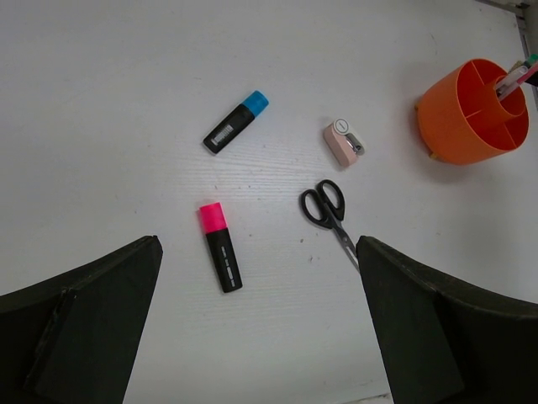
Operator: How far should the end effector advance along its axis to be level with the black-handled scissors? Tell me briefly.
Robot: Estimated 197 mm.
Operator: Still short of the pink-and-black highlighter after the jaws advance 80 mm straight ahead? (Y/N)
Robot: Y
Operator: What's the horizontal offset of the pink-and-black highlighter from the tool tip in this view? Tell me briefly.
Robot: About 53 mm to the left, I think.
Operator: Still short of the blue-capped black marker after the jaws advance 500 mm straight ahead? (Y/N)
Robot: N
